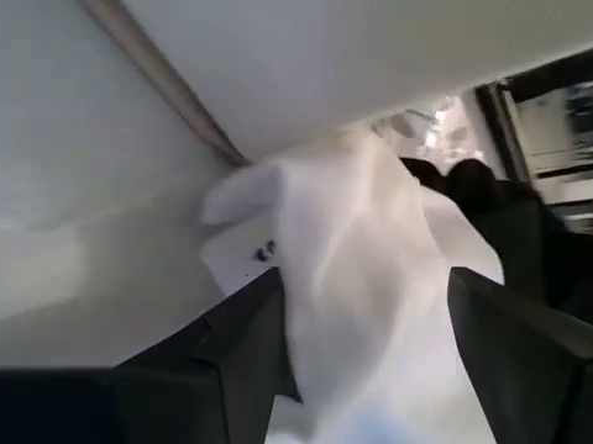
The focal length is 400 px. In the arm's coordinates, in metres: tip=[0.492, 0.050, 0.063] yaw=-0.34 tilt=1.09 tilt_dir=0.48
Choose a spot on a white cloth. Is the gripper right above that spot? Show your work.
White cloth: at (363, 284)
Spot straight below the gripper: (354, 292)
Error right in the picture: about 0.002 m
Error up in the picture: about 0.002 m
Picture right, in the arm's axes = (cos(yaw), sin(yaw)) = (cos(-0.34), sin(-0.34)) = (0.943, -0.333)
Picture up, in the arm's axes = (-sin(yaw), cos(yaw)) = (0.333, 0.943)
Move = error right * picture right + error up * picture up = 0.002 * (0.943, -0.333) + 0.002 * (0.333, 0.943) = (0.003, 0.001) m
Target = tip + move = (0.492, 0.050) + (0.003, 0.001) = (0.495, 0.051) m
Distance to move = sqrt(0.003^2 + 0.001^2) = 0.003 m
Lined up (within 0.02 m)? 0.003 < 0.02, so yes
